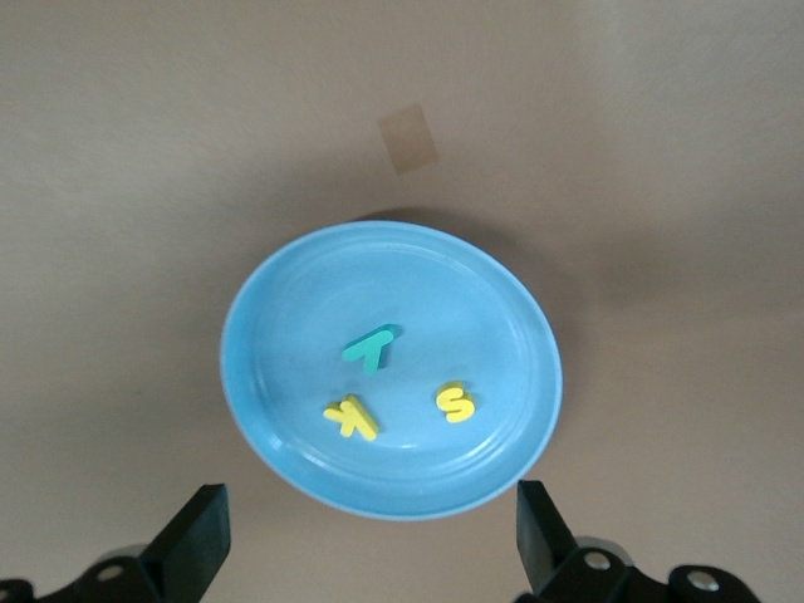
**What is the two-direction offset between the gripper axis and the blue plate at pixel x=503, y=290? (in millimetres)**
62 mm to the right; 62 mm up

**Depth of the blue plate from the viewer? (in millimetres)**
262 mm

